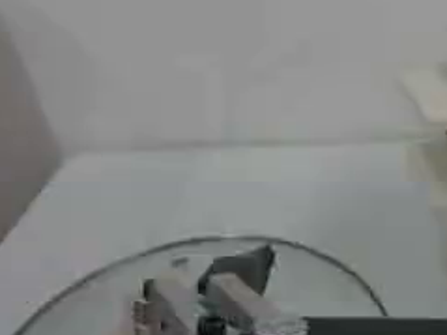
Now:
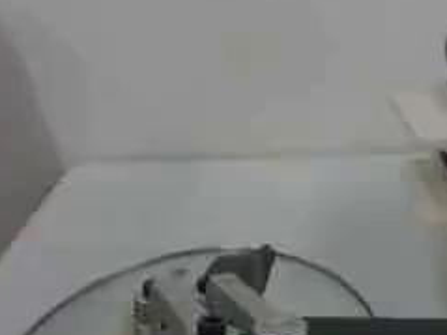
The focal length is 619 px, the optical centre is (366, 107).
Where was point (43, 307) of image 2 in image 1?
[42, 297]
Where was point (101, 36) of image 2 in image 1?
[99, 22]
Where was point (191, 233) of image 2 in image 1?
[192, 221]
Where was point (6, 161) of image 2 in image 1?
[3, 151]
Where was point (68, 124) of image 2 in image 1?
[65, 112]
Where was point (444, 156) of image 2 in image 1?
out of view
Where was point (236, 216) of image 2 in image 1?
[238, 203]
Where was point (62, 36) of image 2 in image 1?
[59, 22]
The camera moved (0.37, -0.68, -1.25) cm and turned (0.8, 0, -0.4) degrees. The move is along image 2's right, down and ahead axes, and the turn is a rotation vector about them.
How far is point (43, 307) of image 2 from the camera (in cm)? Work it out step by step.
Match in image 1: (42, 297)
Lens distortion: small
Without the rotation = (42, 297) rotated by (-0.8, 0, 0.4) degrees = (39, 304)
Parallax in x = 39 - 43 = -4 px, too small to triangulate
Depth ~ 51.2 cm
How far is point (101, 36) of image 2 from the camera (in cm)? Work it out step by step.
Match in image 1: (99, 22)
Lens distortion: small
Without the rotation = (99, 22) rotated by (-0.8, 0, 0.4) degrees = (100, 29)
Parallax in y = 29 - 36 = -7 px, too small to triangulate
Depth ~ 69.6 cm
